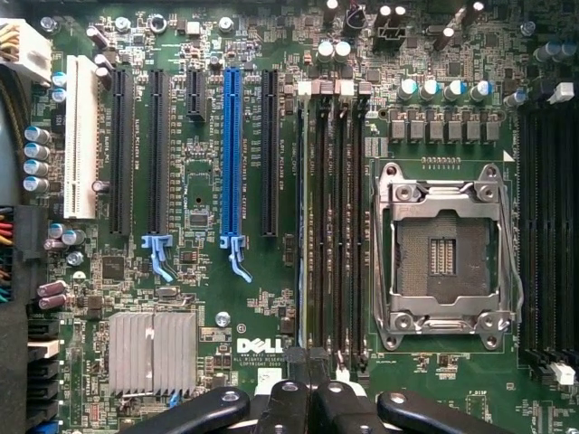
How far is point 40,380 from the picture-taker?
0.193 metres

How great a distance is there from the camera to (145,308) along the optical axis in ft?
0.651

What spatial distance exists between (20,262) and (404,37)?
23.2cm

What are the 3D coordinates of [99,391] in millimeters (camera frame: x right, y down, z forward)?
(-106, 95, 197)

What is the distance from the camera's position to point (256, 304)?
0.198 metres

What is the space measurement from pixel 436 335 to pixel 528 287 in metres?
0.058

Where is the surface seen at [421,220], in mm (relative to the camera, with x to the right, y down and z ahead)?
(73, -1, 196)

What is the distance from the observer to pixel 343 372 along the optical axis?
0.183 meters

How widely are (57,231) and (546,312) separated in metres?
0.272

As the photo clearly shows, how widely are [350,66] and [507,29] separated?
0.307ft

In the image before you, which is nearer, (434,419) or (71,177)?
(434,419)

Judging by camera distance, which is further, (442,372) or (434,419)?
(442,372)

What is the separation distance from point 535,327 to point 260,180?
0.173m

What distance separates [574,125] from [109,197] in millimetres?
264

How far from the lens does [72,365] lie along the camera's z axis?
0.197 meters

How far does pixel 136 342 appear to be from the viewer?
0.187m

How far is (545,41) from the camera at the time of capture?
0.202 metres

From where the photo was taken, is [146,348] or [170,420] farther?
[146,348]

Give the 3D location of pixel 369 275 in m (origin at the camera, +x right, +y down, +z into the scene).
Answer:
(0.045, 0.030, 0.197)

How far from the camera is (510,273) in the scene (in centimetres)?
19.6

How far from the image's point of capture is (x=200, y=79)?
191 mm
